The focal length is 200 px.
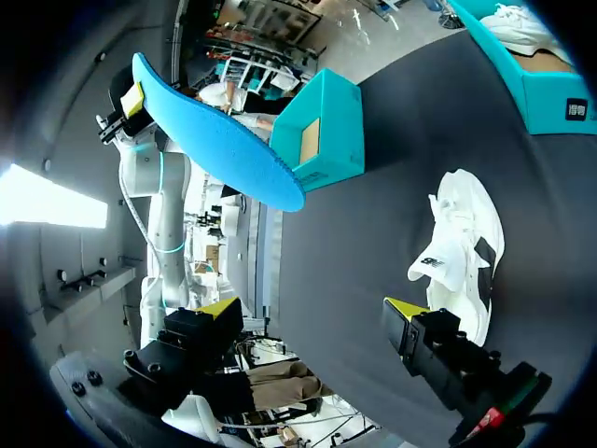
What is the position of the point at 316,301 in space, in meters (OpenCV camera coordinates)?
(0.011, 0.229, 0.601)

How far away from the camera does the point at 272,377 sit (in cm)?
107.7

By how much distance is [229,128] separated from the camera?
11.4 cm

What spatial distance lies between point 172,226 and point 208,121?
1.322ft

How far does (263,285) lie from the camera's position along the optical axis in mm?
1191

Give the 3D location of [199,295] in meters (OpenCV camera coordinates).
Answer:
(-1.017, 0.586, 1.468)

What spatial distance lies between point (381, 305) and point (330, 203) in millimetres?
323

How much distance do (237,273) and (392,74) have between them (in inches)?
73.88

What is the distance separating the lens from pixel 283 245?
85.5 cm

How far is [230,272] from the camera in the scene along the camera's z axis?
2.107m

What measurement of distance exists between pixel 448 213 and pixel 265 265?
3.494 feet

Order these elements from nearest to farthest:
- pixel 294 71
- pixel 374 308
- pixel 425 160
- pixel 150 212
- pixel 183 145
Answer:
pixel 183 145
pixel 425 160
pixel 374 308
pixel 294 71
pixel 150 212

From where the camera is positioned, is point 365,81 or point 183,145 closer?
point 183,145

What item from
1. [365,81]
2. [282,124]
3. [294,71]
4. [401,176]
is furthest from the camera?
[294,71]

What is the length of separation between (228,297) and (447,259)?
4328 mm

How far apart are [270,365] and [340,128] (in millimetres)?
1533

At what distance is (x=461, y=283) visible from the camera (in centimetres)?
15.4

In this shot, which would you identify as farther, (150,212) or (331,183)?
(150,212)

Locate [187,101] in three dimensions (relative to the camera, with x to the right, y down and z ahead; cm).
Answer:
(-8.9, -9.1, 9.5)

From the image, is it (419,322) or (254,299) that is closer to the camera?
(419,322)

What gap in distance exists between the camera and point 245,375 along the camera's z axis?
1.051 meters

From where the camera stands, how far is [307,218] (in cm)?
68.9

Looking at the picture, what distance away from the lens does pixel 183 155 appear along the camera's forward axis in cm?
36.4
